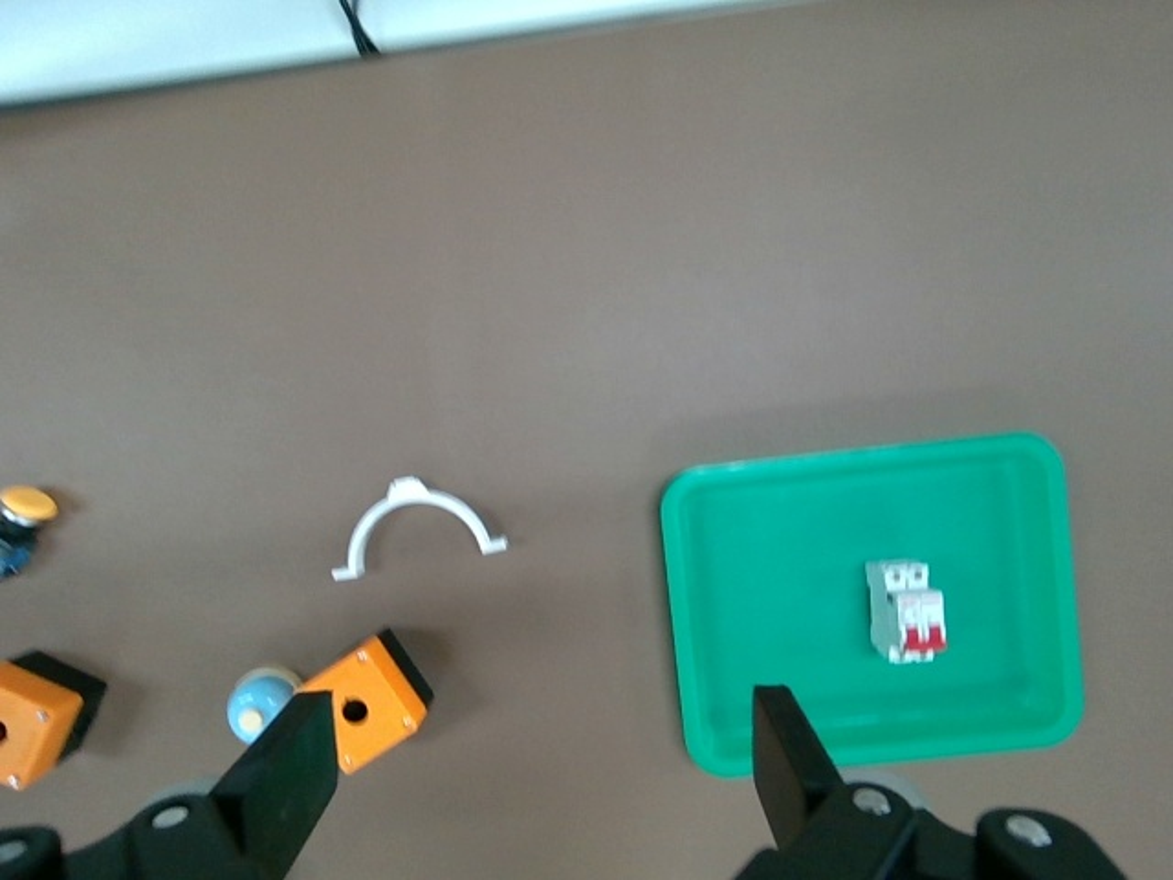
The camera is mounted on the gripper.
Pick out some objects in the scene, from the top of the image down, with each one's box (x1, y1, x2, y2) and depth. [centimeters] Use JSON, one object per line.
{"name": "green plastic tray", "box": [662, 434, 1083, 776], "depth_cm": 61.6}
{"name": "white plastic arch", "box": [332, 477, 508, 581], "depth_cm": 61.0}
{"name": "yellow push button", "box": [0, 486, 59, 524], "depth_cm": 62.0}
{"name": "white circuit breaker", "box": [865, 561, 948, 664], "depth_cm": 54.8}
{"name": "orange block", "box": [301, 631, 433, 776], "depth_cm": 56.8}

